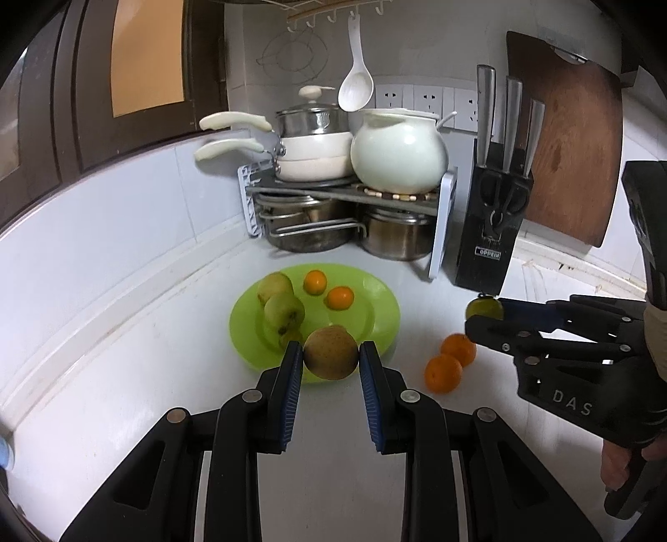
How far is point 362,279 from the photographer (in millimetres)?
381

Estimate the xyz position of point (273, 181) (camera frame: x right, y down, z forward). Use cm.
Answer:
(-11.1, -19.6, 46.2)

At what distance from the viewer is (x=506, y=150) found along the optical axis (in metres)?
0.229

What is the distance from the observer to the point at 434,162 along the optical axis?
0.311 m

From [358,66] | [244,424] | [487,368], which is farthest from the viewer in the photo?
[358,66]

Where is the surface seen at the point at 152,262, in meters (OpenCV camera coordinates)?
(-0.323, -0.037, 0.384)

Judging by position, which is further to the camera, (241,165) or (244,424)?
(241,165)

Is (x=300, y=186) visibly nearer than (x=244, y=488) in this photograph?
No

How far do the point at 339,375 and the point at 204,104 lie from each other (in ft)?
1.946

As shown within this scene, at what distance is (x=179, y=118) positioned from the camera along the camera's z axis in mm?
377

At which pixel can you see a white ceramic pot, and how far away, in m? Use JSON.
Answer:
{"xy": [398, 150], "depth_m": 0.305}

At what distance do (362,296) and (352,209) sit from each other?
0.195 meters

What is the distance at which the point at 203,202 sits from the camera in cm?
44.4

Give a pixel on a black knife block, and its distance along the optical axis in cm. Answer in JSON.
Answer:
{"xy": [492, 221], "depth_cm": 30.7}

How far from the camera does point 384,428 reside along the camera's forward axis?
6.4 cm

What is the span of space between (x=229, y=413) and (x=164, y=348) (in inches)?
12.35

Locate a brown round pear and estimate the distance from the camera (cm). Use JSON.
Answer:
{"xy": [330, 352], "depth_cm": 11.6}

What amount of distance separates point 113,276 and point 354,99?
1.695 ft

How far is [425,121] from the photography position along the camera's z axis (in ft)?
0.945

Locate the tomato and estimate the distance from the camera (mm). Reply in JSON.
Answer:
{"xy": [485, 307], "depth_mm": 150}

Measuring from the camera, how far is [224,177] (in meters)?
0.466

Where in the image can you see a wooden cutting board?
(571,138)

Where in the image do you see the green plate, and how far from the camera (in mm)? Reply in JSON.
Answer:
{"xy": [375, 309], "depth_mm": 335}
